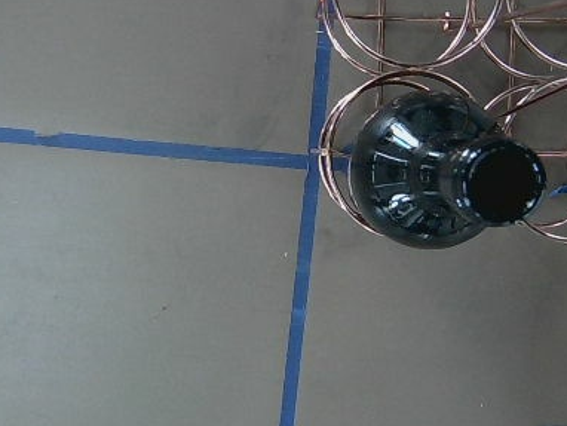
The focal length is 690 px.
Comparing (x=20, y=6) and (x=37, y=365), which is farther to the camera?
(x=37, y=365)

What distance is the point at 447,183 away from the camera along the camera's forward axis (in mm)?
231

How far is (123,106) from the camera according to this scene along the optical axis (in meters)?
0.459

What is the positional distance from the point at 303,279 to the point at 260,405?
0.094 meters

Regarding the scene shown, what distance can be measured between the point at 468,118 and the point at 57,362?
0.334m

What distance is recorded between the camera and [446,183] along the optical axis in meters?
0.235

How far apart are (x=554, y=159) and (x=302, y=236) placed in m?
0.178

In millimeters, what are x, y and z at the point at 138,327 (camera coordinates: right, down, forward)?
(-100, 79, 477)

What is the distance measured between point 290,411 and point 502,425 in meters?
0.148

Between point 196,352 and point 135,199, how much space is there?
0.114m

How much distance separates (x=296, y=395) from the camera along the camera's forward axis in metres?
0.483

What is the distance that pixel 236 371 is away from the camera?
1.577 ft

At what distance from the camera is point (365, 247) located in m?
0.470

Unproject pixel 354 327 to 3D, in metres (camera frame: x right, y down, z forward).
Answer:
(0.049, 0.079, 0.477)

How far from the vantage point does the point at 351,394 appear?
1.583 ft

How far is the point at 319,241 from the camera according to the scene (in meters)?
0.470

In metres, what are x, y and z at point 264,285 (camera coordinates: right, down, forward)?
(-0.013, 0.050, 0.473)

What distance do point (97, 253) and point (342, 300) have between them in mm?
171

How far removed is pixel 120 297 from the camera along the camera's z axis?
47.4 centimetres

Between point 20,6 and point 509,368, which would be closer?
point 20,6
